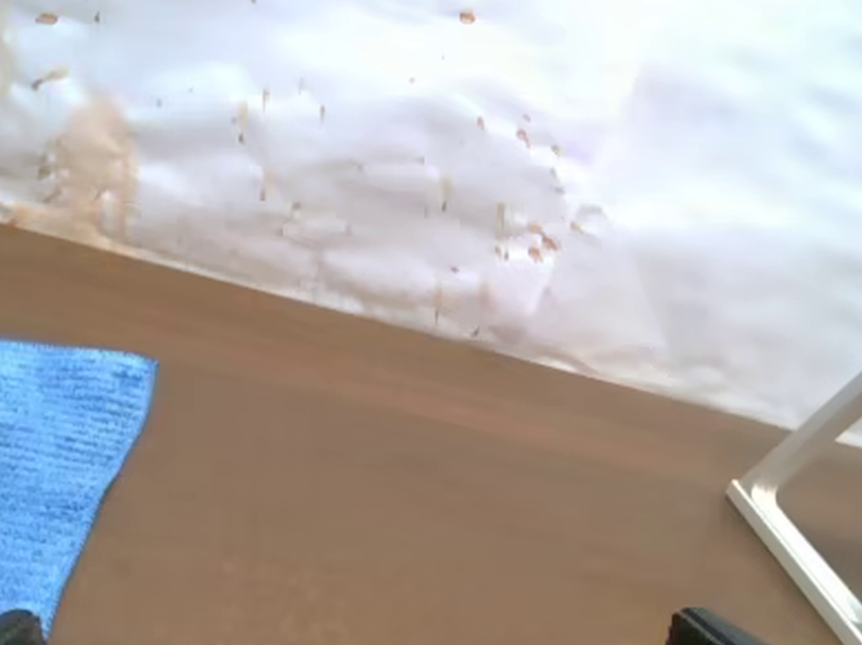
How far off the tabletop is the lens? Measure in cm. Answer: 24.2 cm
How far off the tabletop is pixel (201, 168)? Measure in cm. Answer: 8.1 cm
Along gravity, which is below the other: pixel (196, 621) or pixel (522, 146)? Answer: Pixel (196, 621)
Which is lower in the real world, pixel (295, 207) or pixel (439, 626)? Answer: Pixel (439, 626)
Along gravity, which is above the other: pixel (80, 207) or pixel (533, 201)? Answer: Pixel (533, 201)
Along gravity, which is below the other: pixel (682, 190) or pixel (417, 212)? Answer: Pixel (417, 212)
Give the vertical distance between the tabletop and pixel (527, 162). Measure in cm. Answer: 15.8 cm
